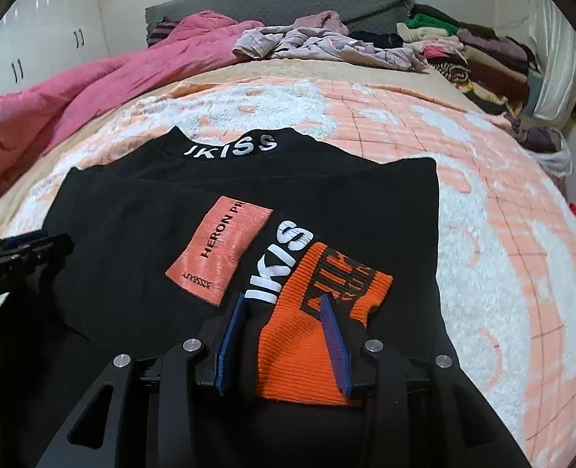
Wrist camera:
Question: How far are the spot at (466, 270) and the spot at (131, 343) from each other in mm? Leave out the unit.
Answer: 214

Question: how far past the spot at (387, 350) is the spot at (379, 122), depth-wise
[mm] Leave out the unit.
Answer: 215

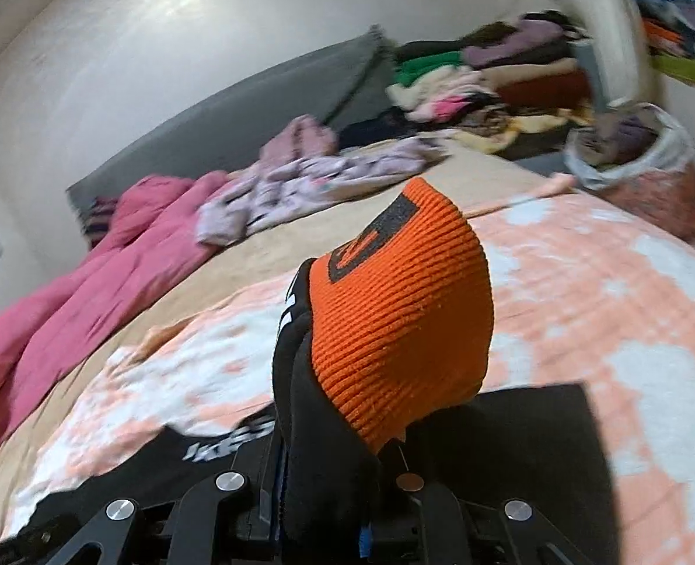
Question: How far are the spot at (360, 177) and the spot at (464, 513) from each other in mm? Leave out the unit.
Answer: 870

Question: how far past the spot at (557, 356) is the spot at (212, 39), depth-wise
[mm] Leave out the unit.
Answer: 1445

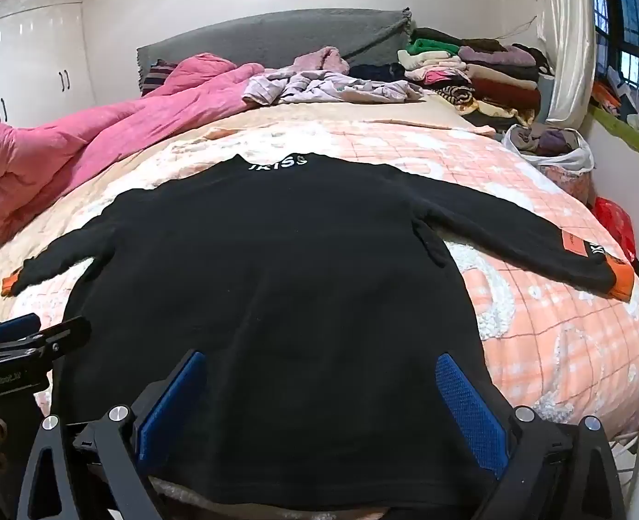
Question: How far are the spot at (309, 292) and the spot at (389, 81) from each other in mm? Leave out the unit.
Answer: 1794

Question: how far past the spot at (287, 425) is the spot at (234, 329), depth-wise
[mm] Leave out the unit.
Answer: 52

